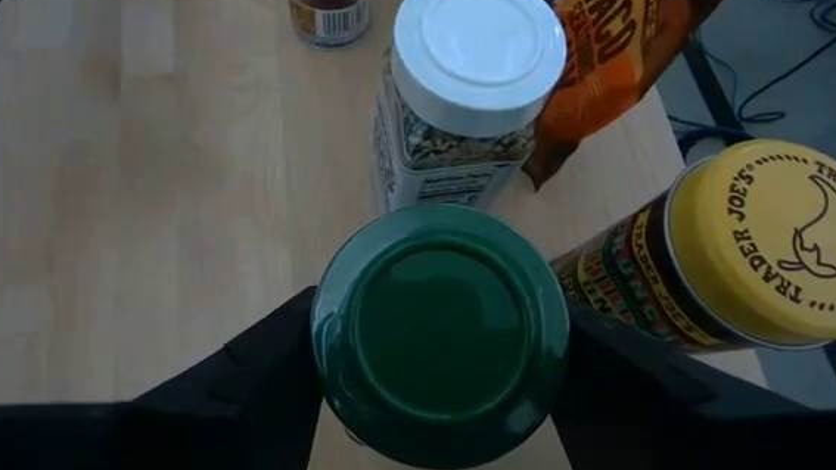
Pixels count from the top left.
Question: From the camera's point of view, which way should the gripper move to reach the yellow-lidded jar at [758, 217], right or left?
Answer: Right.

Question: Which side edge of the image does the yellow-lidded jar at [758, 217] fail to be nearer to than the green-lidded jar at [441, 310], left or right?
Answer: Left.

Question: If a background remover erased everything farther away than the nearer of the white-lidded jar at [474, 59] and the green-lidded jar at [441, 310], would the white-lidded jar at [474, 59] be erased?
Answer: Yes.

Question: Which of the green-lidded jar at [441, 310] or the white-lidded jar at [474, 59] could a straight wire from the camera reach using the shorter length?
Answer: The green-lidded jar.

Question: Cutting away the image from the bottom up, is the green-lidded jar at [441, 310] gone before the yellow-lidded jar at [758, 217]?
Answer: Yes.

